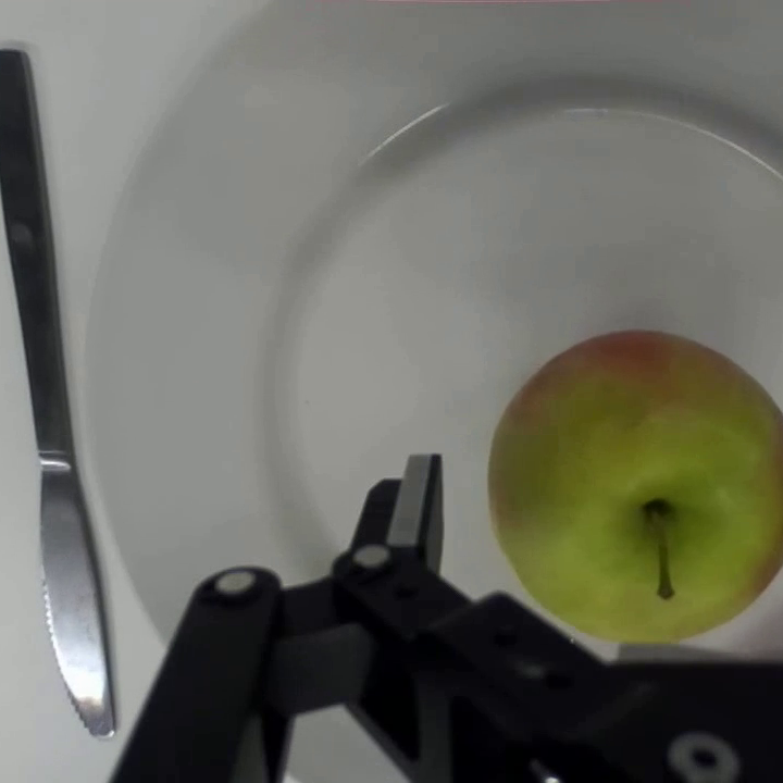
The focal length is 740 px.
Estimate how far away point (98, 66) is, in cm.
20.1
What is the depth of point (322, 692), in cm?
10.8
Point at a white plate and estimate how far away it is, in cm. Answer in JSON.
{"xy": [386, 327], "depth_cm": 20.8}
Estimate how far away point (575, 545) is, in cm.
14.5
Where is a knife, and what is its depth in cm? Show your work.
Position in the image: (33, 272)
Edges: (13, 48), (89, 733)
Size in the image = √((89 − 13)² + (733 − 48)²) = 689 px
True size ≈ 20.4 cm
Distance = focal length × true size / size in the image = 740 × 20.4 / 689 = 21.9 cm
